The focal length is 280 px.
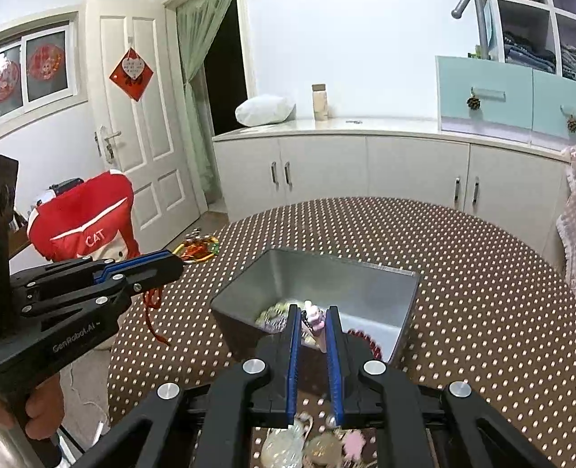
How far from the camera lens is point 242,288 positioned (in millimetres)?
238

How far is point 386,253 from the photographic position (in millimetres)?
345

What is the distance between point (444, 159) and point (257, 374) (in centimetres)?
95.9

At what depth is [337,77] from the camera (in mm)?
1276

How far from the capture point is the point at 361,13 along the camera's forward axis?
3.376 feet

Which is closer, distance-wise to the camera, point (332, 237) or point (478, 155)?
point (332, 237)

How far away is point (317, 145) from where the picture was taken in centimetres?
104.1

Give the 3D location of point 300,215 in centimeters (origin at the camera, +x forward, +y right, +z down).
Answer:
(47.9, 2.1, -3.1)

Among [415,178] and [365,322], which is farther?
[415,178]

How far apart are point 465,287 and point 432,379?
13.0 centimetres

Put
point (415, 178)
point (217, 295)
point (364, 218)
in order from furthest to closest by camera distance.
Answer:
point (415, 178) > point (364, 218) > point (217, 295)

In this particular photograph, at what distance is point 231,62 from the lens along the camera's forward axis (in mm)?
1895

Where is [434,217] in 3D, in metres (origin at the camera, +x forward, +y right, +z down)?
(0.412, 0.239, -0.030)

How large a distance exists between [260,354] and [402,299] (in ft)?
0.547

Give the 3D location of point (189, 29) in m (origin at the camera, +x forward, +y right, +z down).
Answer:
(1.714, -0.838, -1.655)

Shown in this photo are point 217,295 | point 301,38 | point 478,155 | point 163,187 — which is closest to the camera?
point 217,295

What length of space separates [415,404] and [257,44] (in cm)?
181.5

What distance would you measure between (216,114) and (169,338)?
2.328 m

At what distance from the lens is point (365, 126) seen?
100.7 centimetres

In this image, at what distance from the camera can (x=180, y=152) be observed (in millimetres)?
2125

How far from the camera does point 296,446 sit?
145 millimetres

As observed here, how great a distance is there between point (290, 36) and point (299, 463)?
66.98 inches

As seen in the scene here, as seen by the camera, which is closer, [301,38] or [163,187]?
[301,38]
